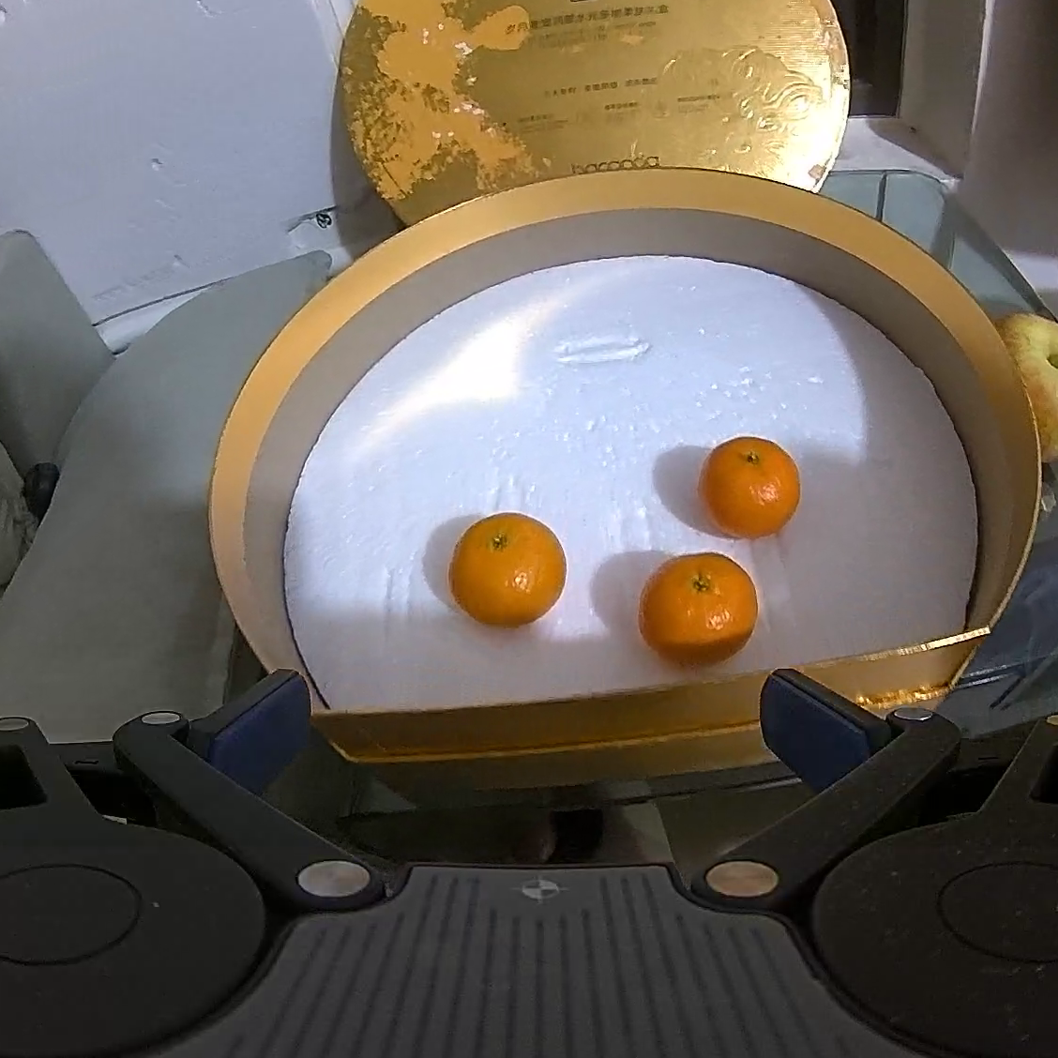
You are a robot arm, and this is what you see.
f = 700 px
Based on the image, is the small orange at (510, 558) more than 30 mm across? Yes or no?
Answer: yes
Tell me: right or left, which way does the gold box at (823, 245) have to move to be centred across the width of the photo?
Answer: left
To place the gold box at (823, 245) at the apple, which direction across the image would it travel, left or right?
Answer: right
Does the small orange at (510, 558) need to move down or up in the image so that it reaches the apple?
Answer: up
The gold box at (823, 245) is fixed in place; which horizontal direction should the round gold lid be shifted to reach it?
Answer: right
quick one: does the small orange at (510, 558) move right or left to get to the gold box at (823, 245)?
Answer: right
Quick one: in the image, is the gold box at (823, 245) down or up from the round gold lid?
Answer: down
